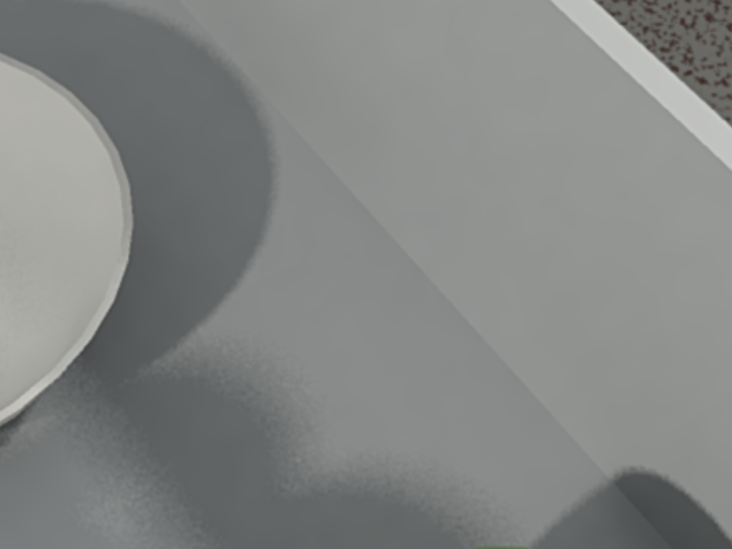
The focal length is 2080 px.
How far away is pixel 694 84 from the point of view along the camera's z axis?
1.65 metres

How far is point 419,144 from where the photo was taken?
640mm

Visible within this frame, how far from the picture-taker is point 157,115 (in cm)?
73.5

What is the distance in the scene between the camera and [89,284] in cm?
65.9

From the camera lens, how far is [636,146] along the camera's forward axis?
0.52 m

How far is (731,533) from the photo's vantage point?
0.58 m

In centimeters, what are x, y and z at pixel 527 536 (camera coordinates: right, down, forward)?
(4.8, 7.8, 62.1)

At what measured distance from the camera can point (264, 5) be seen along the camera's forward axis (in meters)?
0.70

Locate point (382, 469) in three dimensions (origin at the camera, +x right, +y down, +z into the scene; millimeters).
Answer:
(5, 60, 638)

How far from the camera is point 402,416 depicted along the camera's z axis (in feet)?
2.13

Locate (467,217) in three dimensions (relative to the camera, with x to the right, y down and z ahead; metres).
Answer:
(0.031, -0.017, 0.634)

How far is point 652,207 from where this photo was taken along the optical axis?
1.738 ft
